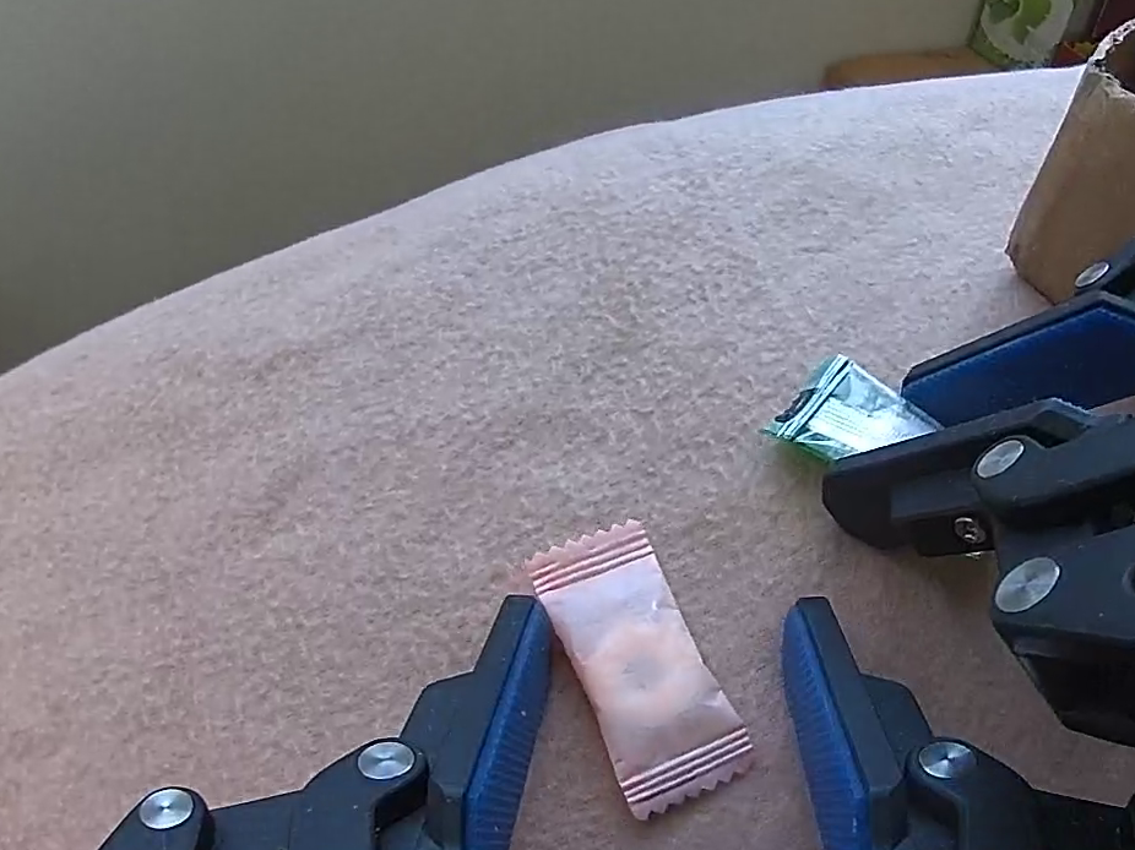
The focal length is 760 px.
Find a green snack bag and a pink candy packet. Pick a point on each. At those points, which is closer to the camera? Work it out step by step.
Green snack bag: pixel (841, 414), depth ≈ 13.9 cm
Pink candy packet: pixel (678, 741), depth ≈ 11.1 cm
Compare the depths: 11.1 < 13.9
Closer to the camera: pink candy packet
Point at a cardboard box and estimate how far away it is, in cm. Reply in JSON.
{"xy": [1107, 172], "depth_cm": 13.5}
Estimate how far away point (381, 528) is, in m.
0.132
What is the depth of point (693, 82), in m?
0.654
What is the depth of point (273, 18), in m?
0.415
